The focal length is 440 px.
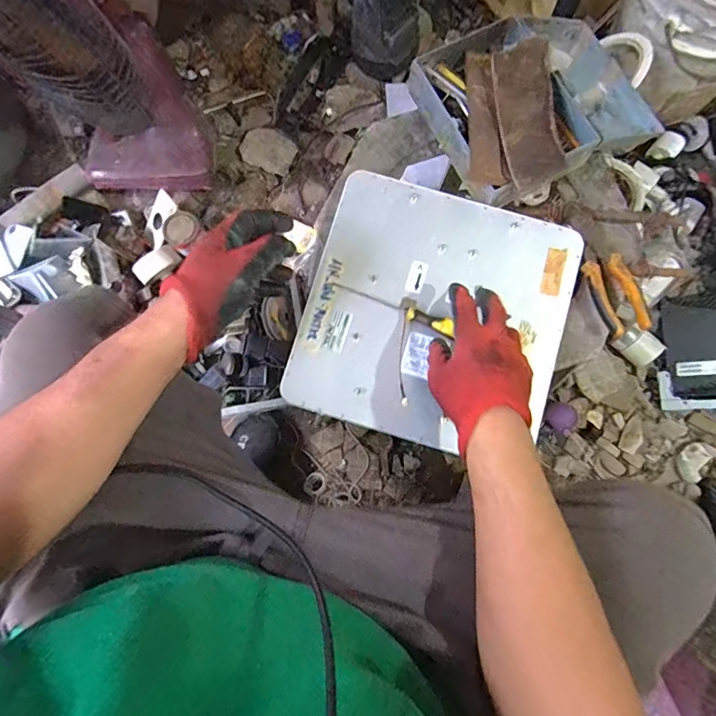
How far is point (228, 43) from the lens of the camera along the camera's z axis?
1.107 meters

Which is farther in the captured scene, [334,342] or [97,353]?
[334,342]

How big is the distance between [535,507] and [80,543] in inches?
14.70

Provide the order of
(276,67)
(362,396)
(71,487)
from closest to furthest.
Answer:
1. (71,487)
2. (362,396)
3. (276,67)

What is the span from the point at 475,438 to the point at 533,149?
362mm

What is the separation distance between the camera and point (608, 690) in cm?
27.9

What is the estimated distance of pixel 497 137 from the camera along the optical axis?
0.538 m

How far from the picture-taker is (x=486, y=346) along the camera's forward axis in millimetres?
413

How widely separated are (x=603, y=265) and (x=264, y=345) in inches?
22.05

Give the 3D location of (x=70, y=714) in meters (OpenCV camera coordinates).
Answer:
(-0.136, 0.168, 0.210)

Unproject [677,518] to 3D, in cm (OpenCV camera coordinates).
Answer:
(28.6, 14.4, 39.7)

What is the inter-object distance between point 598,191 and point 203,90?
94.2 cm

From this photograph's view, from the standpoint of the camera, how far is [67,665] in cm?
23.5

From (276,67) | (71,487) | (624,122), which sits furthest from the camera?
(276,67)

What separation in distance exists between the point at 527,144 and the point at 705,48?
529mm

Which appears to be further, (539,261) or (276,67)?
(276,67)

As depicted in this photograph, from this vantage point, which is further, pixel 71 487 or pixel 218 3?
pixel 218 3

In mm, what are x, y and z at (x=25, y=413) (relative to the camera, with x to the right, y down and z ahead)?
(-242, 40, 323)

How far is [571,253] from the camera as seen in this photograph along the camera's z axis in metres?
0.545

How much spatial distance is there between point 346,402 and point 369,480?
39.6 cm

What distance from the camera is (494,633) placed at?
13.16 inches

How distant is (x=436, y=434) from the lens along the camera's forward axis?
519 millimetres

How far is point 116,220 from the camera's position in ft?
2.849
